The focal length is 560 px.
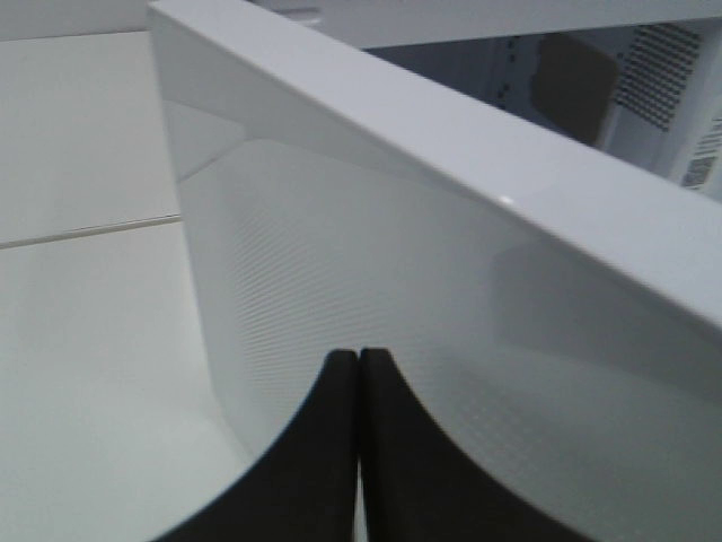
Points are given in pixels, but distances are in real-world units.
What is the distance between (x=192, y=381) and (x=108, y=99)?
11.93 inches

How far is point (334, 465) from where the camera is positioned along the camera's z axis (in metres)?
0.076

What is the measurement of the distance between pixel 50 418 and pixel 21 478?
38 mm

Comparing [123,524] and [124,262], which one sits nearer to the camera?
[123,524]

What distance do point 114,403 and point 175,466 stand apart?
0.062 m

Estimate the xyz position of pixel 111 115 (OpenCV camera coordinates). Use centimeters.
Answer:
(-23.5, -12.4, 53.2)

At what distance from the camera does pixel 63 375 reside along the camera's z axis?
0.362m

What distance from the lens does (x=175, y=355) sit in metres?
0.375

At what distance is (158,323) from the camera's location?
39.7 centimetres

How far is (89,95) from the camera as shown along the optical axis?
51.6 centimetres

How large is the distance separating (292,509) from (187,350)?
13.24 inches

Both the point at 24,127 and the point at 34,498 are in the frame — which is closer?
the point at 34,498

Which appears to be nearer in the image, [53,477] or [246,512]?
[246,512]

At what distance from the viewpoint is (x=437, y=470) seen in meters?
0.074

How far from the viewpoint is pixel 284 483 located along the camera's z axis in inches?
2.80

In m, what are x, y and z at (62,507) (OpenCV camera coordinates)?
(-0.156, 0.137, 0.296)

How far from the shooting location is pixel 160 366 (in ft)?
1.200
